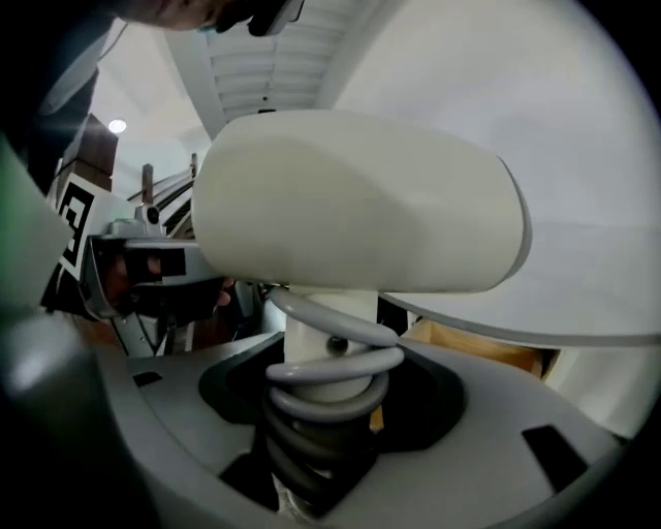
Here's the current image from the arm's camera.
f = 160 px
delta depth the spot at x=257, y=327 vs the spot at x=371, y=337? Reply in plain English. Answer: 6 feet more distance.
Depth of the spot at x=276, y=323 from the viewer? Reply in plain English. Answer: 6 feet from the camera.
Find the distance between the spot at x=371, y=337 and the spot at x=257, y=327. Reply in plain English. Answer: They're about 7 feet apart.
